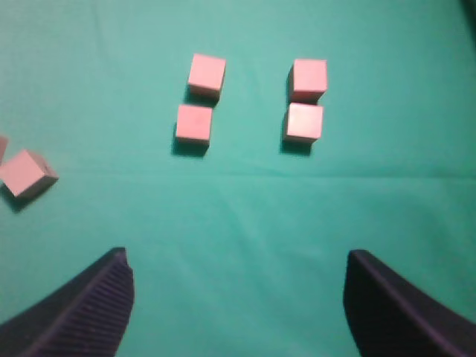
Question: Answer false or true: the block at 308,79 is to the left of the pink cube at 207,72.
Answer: False.

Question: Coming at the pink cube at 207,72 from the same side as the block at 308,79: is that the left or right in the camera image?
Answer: Right.

